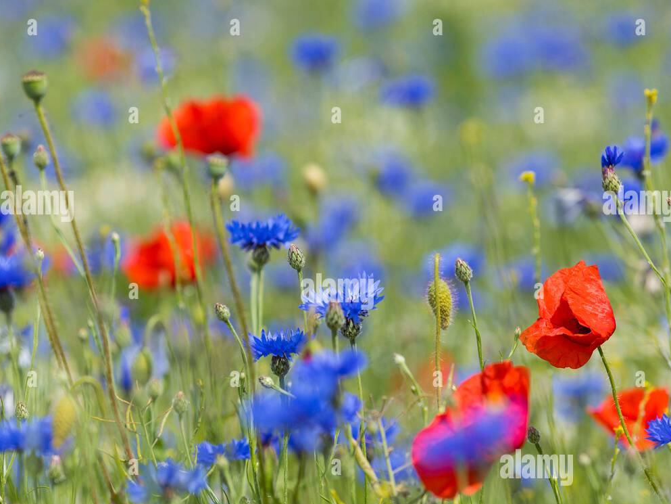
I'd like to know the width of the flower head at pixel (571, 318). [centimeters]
It's about 5.3 cm across.
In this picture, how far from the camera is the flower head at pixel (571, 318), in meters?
0.704 m, roughly.
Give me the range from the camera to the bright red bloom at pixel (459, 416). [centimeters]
That's 66.1 cm.
